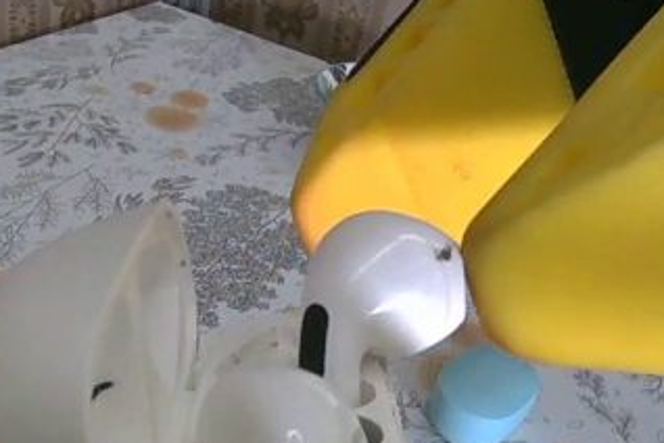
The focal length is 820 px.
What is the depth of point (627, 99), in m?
0.078
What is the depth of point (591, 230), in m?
0.074
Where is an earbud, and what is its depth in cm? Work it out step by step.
Location: (385, 281)
Opposite edges: (326, 236), (414, 353)
Span in the image = √((414 − 326)² + (353 − 236)²) = 146 px
True span ≈ 1.4 cm
Depth = focal length × true span / span in the image = 820 × 1.4 / 146 = 7.9 cm
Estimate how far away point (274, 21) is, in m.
0.845
